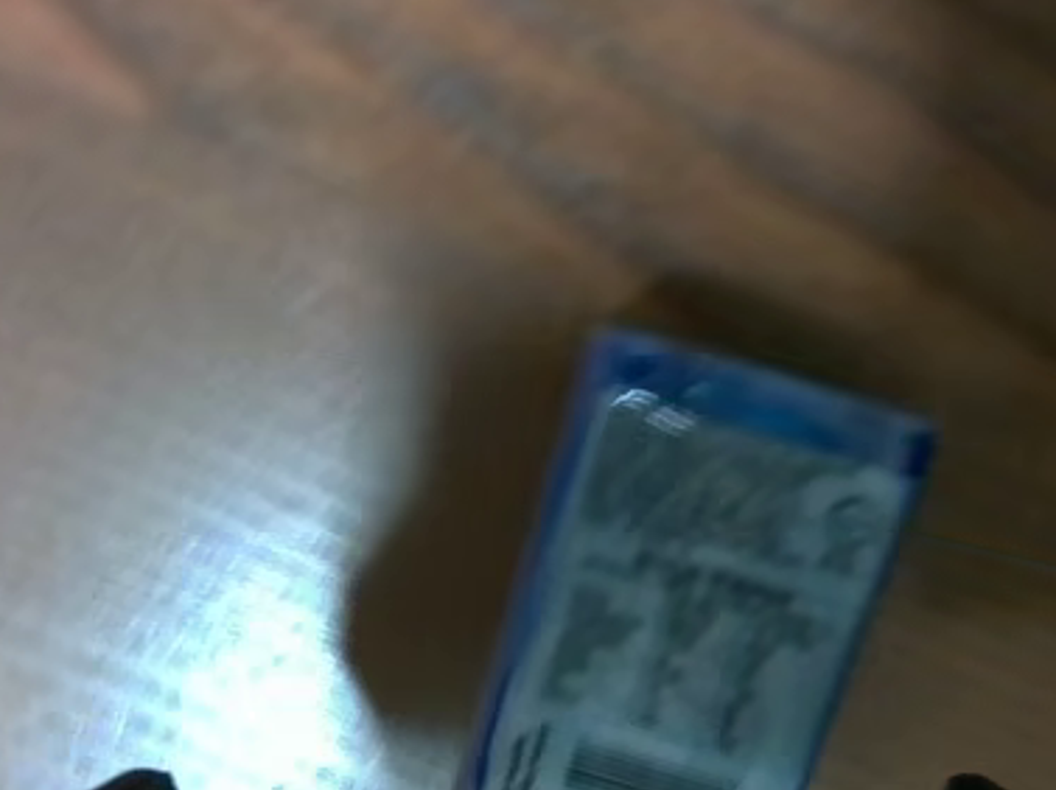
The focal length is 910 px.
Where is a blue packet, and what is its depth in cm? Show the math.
Position in the image: (696, 682)
Endpoints: (506, 633), (824, 732)
Size in pixels = √((824 - 506)² + (732 - 633)²) = 333 px
Physical size ≈ 3.7 cm
Depth = focal length · physical size / size in pixels = 910 · 3.7 / 333 = 10.1 cm
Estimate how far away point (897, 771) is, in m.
0.12
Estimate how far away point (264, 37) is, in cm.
11.3
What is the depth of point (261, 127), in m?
0.12
